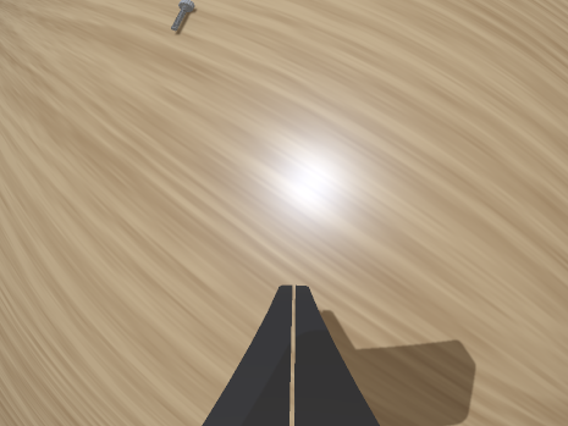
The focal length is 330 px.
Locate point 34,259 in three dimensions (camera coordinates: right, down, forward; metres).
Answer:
(-0.195, 0.034, 0.207)

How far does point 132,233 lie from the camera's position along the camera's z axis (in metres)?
0.19

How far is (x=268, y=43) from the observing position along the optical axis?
19.4 centimetres

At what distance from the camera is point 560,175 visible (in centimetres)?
14.6

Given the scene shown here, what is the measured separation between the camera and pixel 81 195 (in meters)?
0.20

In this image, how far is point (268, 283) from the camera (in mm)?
170

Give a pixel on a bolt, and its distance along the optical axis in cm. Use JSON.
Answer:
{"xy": [185, 9], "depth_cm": 20.5}

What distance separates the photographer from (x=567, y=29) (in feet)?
0.51

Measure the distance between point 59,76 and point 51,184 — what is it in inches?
4.14

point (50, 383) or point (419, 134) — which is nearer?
point (419, 134)

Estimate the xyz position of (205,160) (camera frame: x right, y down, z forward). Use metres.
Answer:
(-0.046, -0.031, 0.188)

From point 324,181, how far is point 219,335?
0.10 m

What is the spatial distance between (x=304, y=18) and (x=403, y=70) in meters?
0.07

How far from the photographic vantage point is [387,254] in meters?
0.16

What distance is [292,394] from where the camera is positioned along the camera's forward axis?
0.16m

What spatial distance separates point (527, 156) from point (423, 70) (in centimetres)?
7.9
